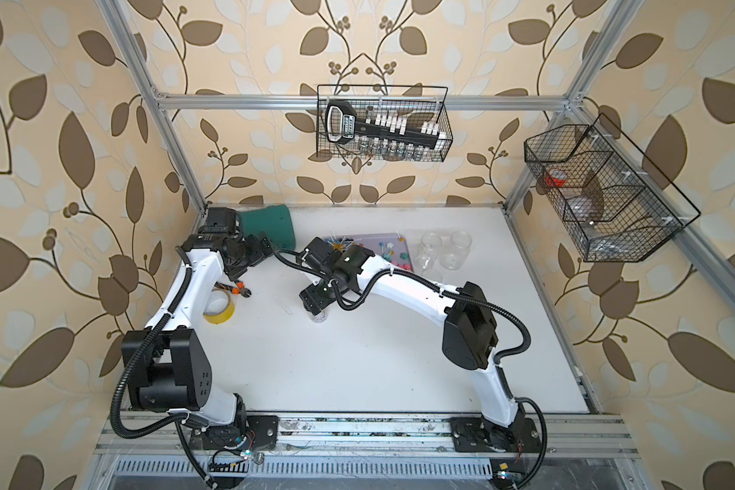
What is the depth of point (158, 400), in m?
0.444
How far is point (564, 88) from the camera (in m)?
0.911
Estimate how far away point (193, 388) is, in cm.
44.1
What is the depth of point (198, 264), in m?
0.555
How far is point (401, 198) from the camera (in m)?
1.232
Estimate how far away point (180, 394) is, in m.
0.445
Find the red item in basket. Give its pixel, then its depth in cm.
(557, 179), 82.5 cm
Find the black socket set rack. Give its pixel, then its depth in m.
(380, 136), 0.871 m
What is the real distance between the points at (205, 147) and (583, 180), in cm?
111.2
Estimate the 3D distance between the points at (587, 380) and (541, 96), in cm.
79.9
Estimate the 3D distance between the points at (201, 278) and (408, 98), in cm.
73.6
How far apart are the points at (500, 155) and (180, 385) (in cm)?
111.2
